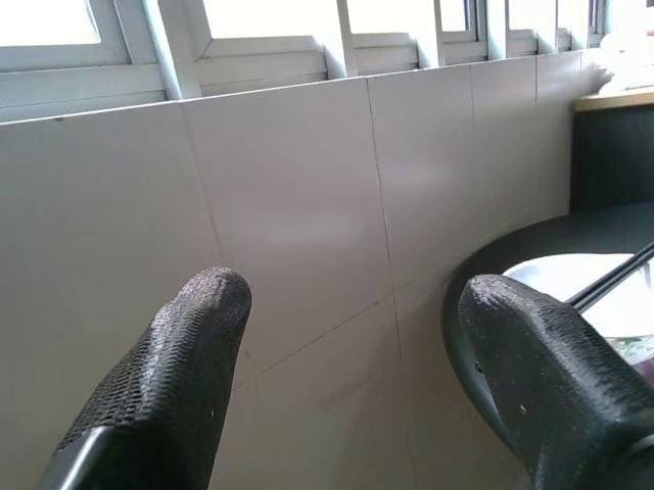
Estimate the true distance between the spot at pixel x=313, y=304 and the spot at pixel x=371, y=54. (Unit: cm) 32.9 centimetres
From the camera's point of view, is the spot at pixel x=244, y=173 more than 60 centimetres away? (Y/N) N
From the camera, how far is the spot at pixel x=313, y=304 in cm? 41.1 centimetres
